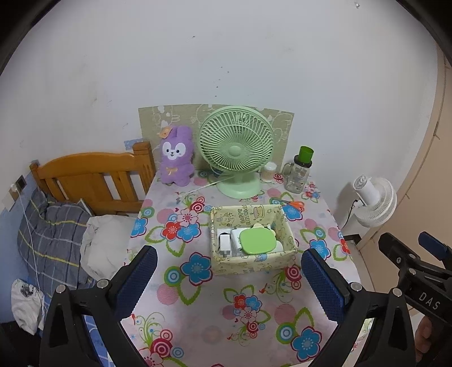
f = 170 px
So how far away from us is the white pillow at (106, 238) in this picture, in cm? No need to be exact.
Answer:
50 centimeters
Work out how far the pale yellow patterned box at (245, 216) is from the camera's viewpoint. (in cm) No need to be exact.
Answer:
48 centimeters
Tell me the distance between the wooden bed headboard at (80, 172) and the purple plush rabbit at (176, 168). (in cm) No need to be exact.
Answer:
56 centimeters
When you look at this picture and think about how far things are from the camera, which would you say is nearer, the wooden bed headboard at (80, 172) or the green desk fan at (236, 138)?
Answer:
the green desk fan
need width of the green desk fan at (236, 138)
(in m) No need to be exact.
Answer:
0.21 meters
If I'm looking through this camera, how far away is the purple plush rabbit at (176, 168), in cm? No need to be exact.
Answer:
61 centimeters
